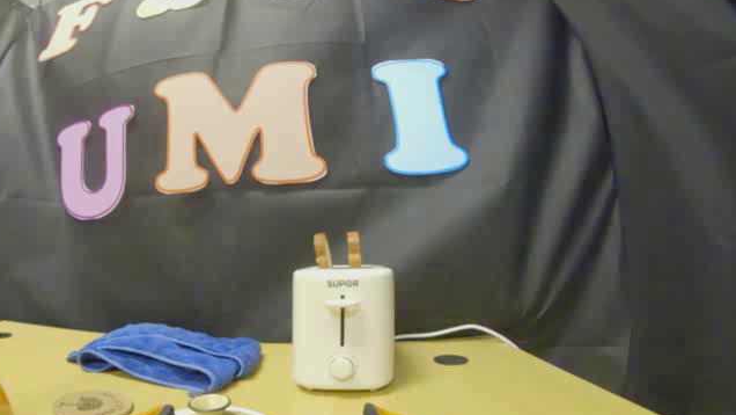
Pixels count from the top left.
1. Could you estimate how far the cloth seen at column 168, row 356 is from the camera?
16.5in.
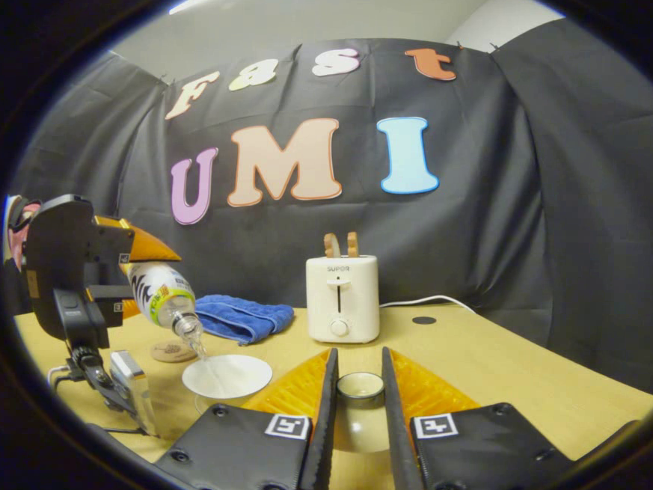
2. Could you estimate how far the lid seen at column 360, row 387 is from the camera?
4.4in.
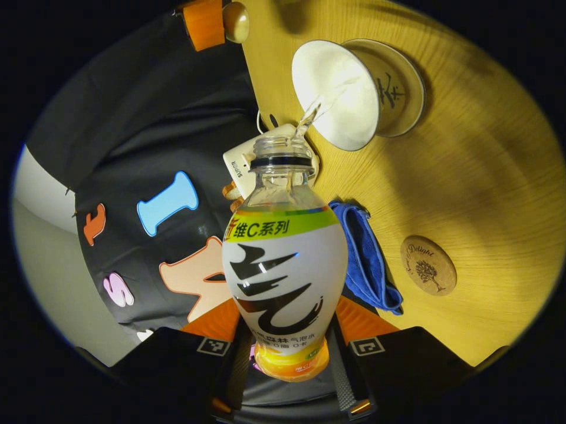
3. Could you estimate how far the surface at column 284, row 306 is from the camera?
2.9in.
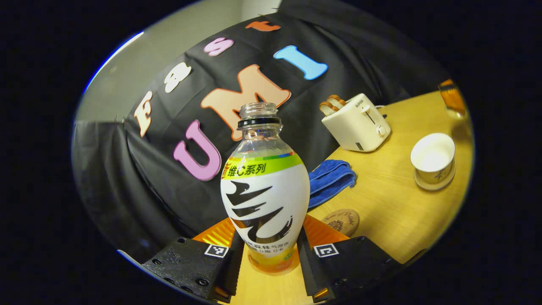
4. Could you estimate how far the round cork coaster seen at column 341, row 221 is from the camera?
7.2in.
